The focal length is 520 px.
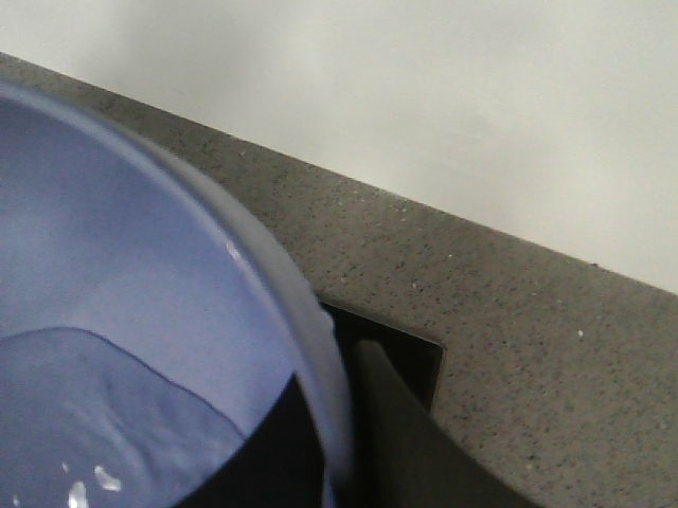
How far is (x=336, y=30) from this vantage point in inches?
11.77

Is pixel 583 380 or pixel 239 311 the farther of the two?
pixel 583 380

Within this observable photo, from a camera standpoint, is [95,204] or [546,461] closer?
[95,204]

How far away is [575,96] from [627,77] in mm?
27

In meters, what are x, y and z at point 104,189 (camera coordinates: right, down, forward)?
(-0.068, -0.015, 0.148)

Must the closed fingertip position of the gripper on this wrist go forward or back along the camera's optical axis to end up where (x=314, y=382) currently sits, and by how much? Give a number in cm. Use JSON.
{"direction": "back", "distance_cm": 2.3}

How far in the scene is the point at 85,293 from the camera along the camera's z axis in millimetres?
162

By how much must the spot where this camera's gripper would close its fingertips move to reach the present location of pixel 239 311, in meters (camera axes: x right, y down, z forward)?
(-0.029, -0.013, 0.026)

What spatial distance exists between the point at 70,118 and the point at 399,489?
12.4 cm

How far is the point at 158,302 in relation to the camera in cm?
15.6

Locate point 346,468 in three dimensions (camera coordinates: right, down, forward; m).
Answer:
(0.001, 0.037, 0.085)

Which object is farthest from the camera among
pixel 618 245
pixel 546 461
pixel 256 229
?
pixel 618 245

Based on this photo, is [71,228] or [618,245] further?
[618,245]

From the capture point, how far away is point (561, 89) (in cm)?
30.0

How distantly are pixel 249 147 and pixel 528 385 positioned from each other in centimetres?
27.0

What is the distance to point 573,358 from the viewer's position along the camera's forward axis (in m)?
0.376

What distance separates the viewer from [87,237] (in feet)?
0.516

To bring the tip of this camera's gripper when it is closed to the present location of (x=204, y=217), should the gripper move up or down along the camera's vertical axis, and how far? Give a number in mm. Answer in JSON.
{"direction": "up", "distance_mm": 38}

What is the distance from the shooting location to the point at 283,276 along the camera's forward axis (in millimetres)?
120

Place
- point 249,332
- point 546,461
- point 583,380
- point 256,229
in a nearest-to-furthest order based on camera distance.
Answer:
point 256,229 < point 249,332 < point 546,461 < point 583,380

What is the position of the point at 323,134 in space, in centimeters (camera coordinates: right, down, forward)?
(-1.4, -7.9, 37.8)

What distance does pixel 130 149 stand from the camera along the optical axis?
13.4cm

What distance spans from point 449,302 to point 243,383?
0.837 ft

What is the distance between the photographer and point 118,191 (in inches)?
5.80

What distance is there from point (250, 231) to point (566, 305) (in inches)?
13.59

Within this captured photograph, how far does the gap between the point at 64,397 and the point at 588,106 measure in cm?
30.0

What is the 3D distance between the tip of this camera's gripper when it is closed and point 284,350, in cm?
2.6
